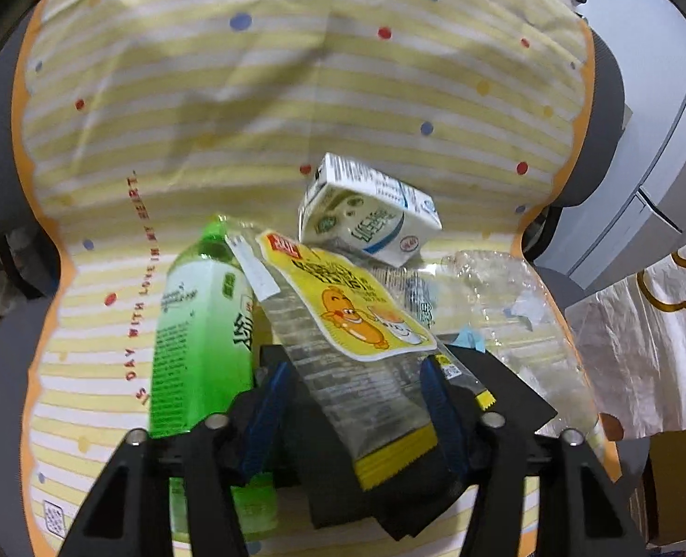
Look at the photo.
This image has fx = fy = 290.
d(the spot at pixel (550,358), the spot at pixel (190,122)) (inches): 15.3
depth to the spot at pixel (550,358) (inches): 9.2
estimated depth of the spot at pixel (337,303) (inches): 5.9
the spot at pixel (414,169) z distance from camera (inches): 9.1
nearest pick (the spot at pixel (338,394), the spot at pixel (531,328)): spot at pixel (338,394)
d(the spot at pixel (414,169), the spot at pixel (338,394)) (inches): 7.8
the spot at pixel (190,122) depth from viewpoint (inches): 6.7
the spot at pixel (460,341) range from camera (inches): 8.1
